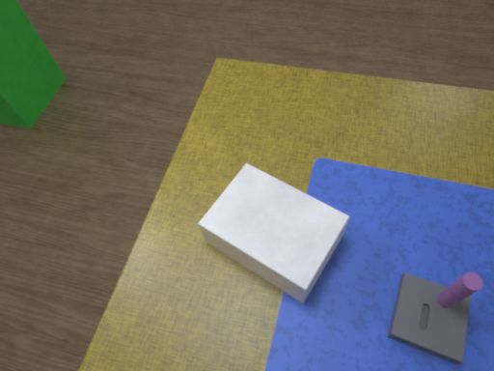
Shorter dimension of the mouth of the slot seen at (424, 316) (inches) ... 0.3
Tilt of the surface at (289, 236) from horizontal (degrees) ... 0
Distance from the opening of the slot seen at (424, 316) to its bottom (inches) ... 0.2
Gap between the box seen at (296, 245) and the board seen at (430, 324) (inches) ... 2.8
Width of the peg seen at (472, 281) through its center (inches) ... 0.6
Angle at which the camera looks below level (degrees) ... 58
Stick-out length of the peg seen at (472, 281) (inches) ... 2.4
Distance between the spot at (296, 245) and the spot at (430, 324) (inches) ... 5.6
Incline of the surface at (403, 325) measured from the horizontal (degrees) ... 0
